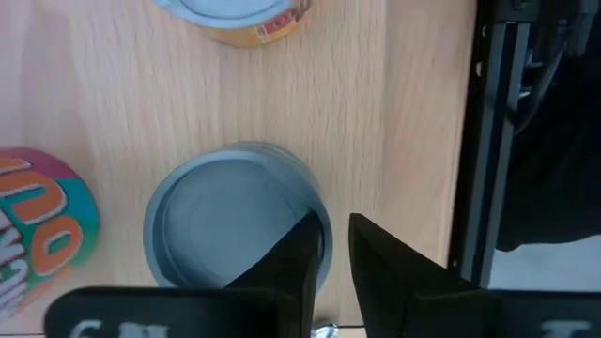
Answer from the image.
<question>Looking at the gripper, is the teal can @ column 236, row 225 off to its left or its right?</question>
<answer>left</answer>
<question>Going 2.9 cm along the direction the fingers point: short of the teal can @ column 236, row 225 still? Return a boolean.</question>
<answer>false</answer>
